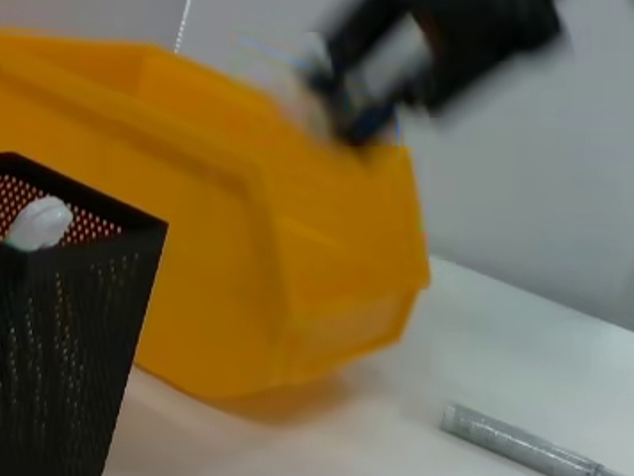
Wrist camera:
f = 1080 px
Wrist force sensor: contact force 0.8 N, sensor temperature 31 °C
Let me know the depth of the point at x=223, y=398. [cm]
Answer: 48.9 cm
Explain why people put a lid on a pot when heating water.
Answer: A lid traps heat and steam, so the water boils faster and uses less energy.
I'm trying to tell which is farther from the camera, the point at x=132, y=387 or the point at x=234, y=50.
Answer: the point at x=234, y=50
Depth reading at the trash can at x=221, y=250? [cm]
Answer: 47.2 cm
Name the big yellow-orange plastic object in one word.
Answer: bin
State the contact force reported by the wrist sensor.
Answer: 0.8 N
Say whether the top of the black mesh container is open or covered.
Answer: open
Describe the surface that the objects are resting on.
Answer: a plain white tabletop
